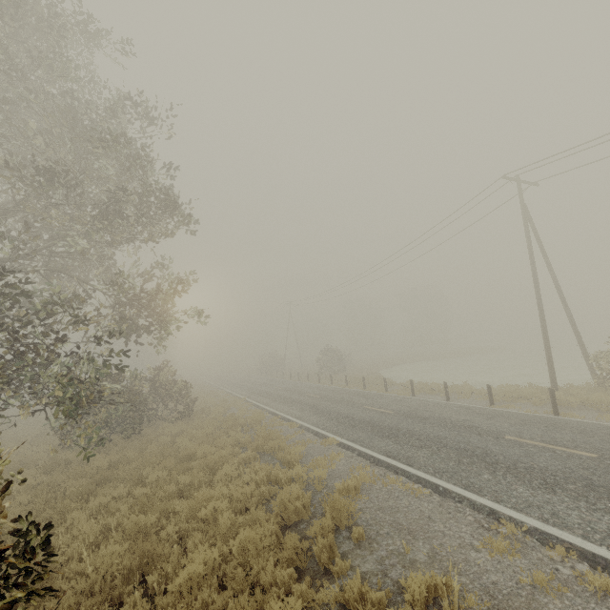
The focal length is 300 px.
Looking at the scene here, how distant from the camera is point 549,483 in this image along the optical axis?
646cm

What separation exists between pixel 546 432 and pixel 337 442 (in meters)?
6.59

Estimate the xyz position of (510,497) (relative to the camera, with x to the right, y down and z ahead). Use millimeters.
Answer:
(4177, 3906, 6203)

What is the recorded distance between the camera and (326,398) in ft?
64.1

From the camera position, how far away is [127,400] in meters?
13.6

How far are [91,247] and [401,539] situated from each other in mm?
13238

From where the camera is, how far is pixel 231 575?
480 centimetres

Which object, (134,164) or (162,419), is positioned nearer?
(134,164)

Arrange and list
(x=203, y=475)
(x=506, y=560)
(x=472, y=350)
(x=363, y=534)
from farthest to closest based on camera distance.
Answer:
(x=472, y=350), (x=203, y=475), (x=363, y=534), (x=506, y=560)

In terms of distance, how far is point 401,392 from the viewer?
20.5 metres

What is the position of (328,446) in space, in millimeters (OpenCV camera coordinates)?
(848, 5137, 11070)

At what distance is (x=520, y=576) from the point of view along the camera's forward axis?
4.45 m

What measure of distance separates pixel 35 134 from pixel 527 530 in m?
16.4

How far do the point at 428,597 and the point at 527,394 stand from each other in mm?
14373

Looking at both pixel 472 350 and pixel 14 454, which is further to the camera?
pixel 472 350

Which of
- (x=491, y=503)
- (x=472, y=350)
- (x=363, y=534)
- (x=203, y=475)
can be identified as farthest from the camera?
(x=472, y=350)

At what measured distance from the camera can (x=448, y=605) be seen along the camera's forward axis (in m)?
3.89

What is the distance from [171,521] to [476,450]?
8077 mm

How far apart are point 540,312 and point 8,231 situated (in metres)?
24.5

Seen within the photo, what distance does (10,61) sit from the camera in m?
9.84

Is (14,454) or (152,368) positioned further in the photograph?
(152,368)

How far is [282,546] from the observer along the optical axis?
580cm

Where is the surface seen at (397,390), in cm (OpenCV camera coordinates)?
(654, 600, 2147)
